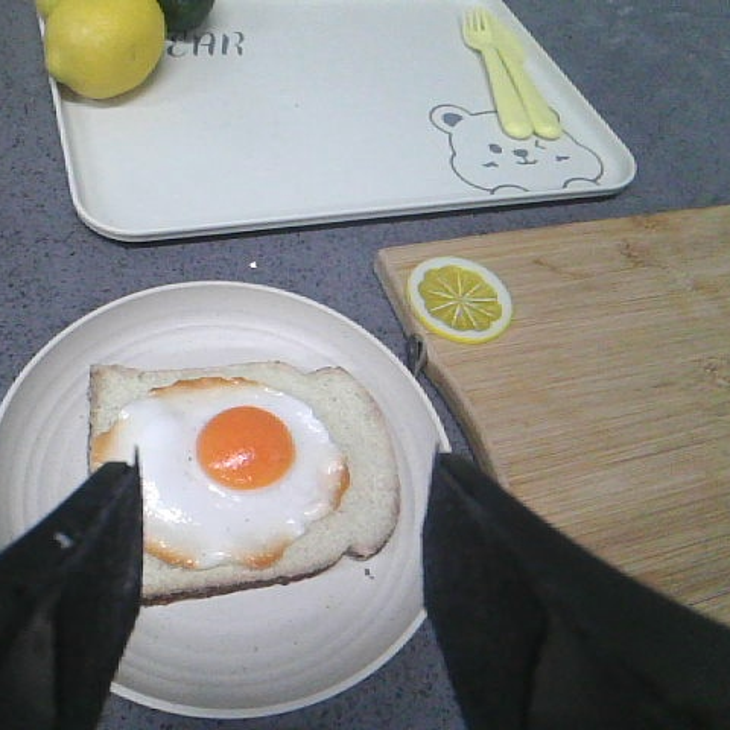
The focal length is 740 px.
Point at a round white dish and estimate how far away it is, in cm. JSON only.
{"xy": [257, 653], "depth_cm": 29.2}
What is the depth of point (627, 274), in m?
0.437
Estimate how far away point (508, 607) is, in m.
0.086
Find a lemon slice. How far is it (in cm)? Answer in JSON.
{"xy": [460, 300], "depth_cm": 39.9}
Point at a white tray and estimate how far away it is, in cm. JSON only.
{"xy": [295, 113], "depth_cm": 51.0}
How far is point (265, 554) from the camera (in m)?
0.298
